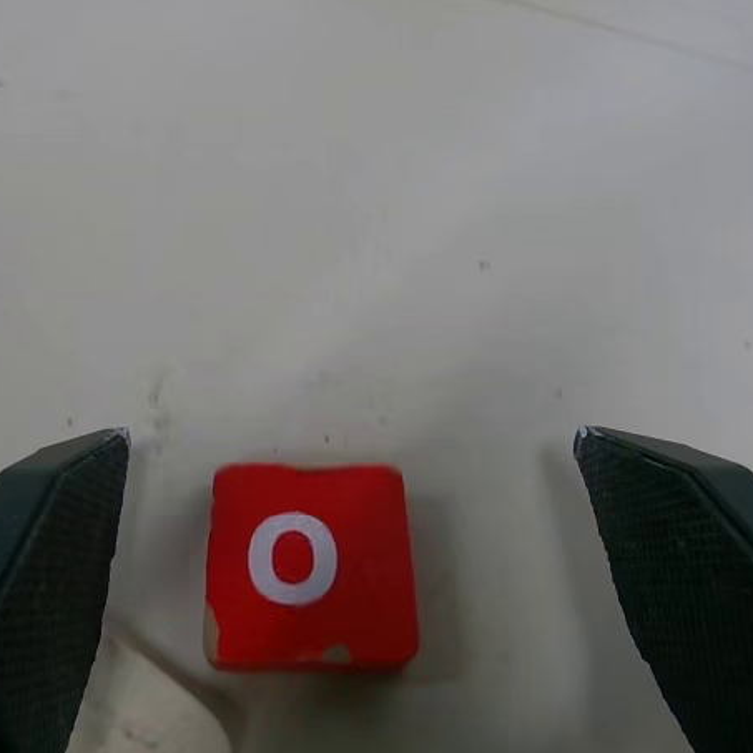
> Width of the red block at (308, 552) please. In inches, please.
approximately 1.2 in
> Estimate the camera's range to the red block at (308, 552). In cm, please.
approximately 9.6 cm
